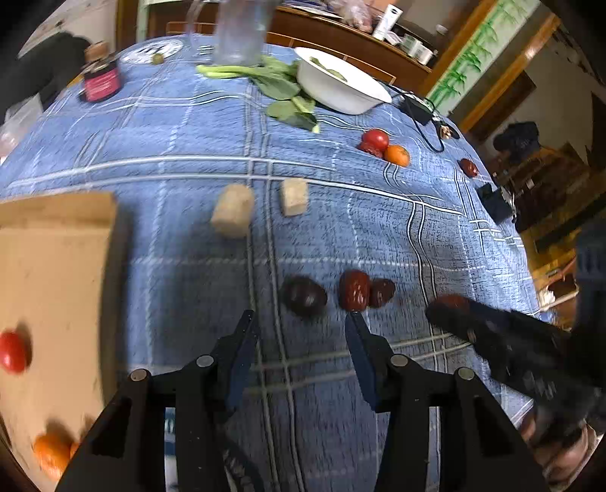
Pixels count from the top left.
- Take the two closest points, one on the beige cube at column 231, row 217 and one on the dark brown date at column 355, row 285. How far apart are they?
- roughly 0.070 m
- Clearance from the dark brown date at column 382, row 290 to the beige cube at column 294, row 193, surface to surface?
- roughly 0.071 m
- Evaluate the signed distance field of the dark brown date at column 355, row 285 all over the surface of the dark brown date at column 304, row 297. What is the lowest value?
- roughly 0.015 m
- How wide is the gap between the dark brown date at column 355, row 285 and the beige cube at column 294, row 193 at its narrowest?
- roughly 0.053 m
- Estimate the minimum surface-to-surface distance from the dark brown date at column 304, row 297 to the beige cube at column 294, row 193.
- roughly 0.048 m
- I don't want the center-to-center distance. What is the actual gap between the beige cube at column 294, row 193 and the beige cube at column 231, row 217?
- roughly 0.021 m
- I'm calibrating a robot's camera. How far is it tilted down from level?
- roughly 58°
